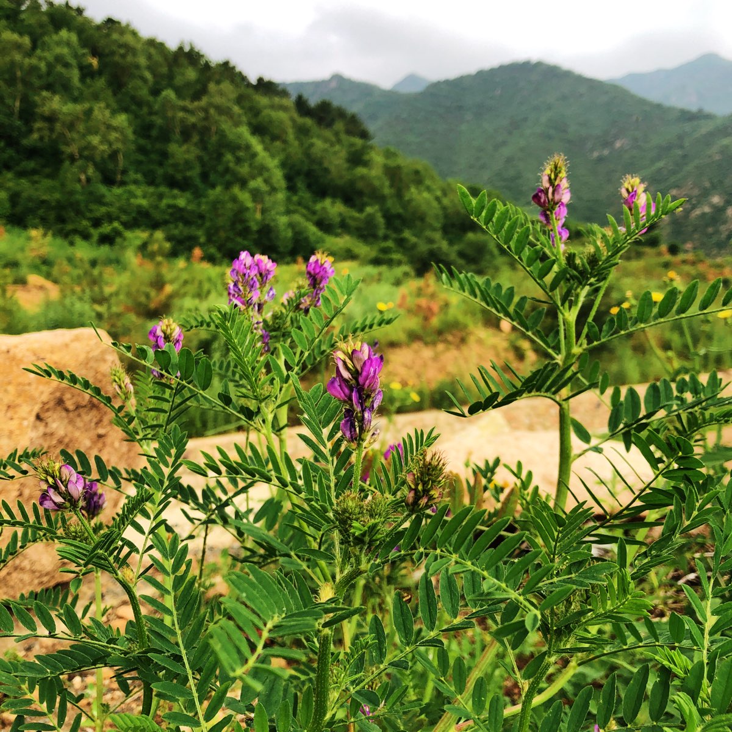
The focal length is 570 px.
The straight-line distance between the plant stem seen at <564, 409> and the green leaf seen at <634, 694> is 5.5 inches.
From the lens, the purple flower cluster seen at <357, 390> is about 8.5 inches away.
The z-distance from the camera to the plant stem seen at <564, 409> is 12.1 inches.
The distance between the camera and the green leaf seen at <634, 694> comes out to 8.2 inches.
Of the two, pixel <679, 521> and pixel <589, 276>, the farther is pixel <589, 276>.
